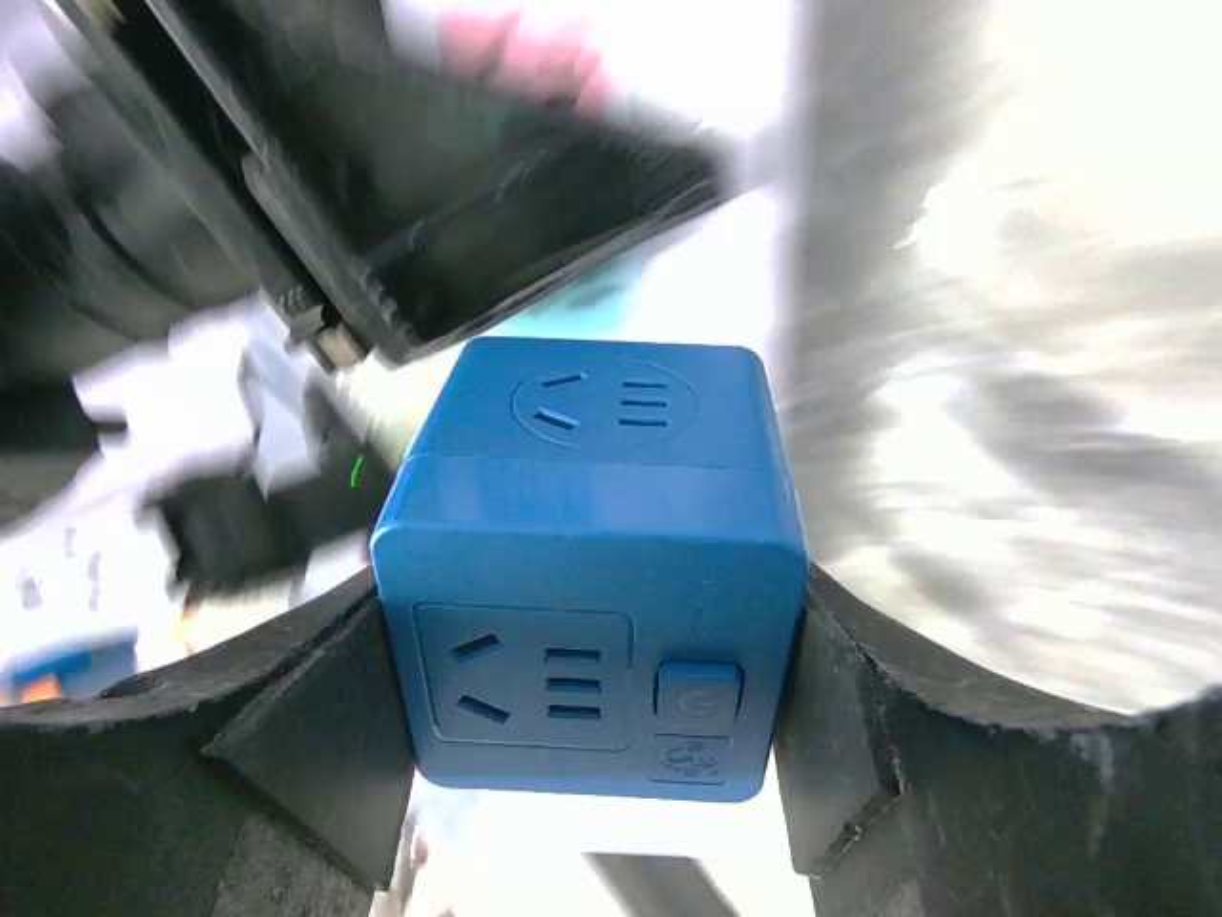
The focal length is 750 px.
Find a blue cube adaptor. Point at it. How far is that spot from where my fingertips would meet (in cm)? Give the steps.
Where the fingertips would meet: pixel (598, 548), depth: about 14.9 cm
Blue cube adaptor: pixel (587, 549), depth: about 9.9 cm
Ahead = object depth - fingertip depth = 9.9 - 14.9 = -5.0 cm
Right of the fingertips: about 0.0 cm
Down from the fingertips: about -0.6 cm
Total distance = sqrt(ahead^2 + right^2 + down^2) = sqrt((-5.0)^2 + 0.0^2 + (-0.6)^2) = 5.0 cm
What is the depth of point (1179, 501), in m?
0.163
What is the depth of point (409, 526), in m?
0.100
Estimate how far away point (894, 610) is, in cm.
23.4
